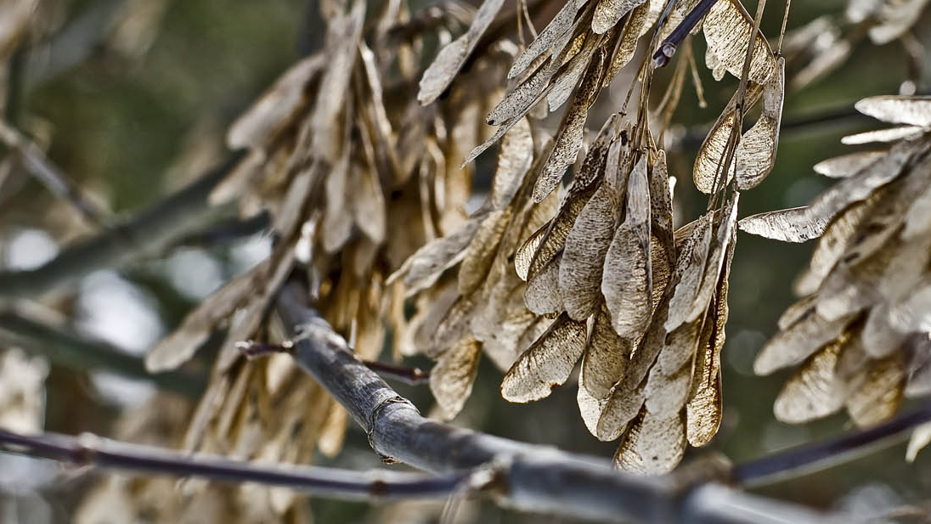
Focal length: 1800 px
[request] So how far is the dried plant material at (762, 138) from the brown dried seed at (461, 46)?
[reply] approx. 0.087 meters
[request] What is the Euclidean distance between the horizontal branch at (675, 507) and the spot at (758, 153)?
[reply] approx. 0.116 meters
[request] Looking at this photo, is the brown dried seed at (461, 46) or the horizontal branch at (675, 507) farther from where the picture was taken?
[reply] the brown dried seed
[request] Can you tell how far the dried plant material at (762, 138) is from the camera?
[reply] approx. 0.415 meters
